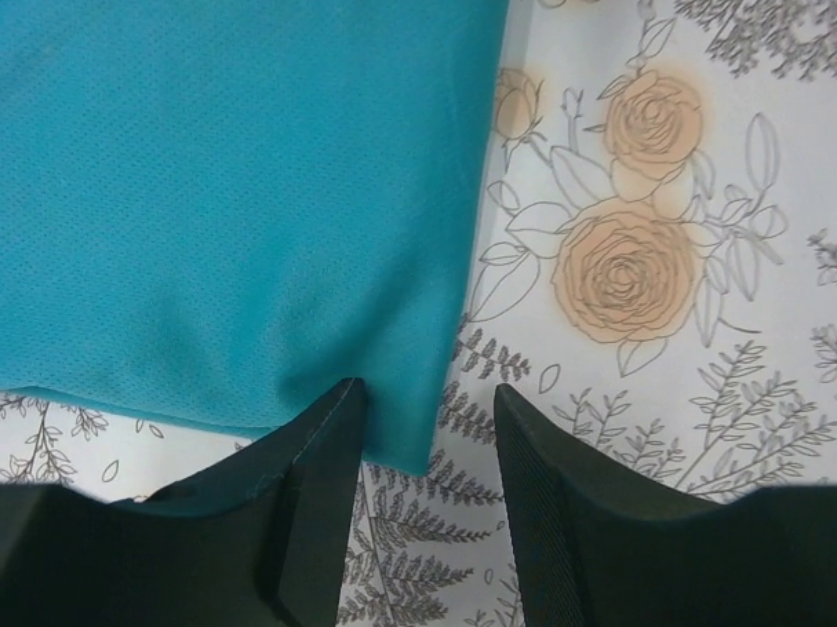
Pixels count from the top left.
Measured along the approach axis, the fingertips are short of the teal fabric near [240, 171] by 4 centimeters.
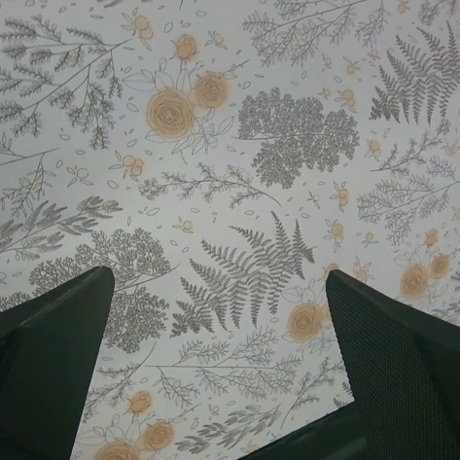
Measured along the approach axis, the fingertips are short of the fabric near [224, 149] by 18 centimeters.
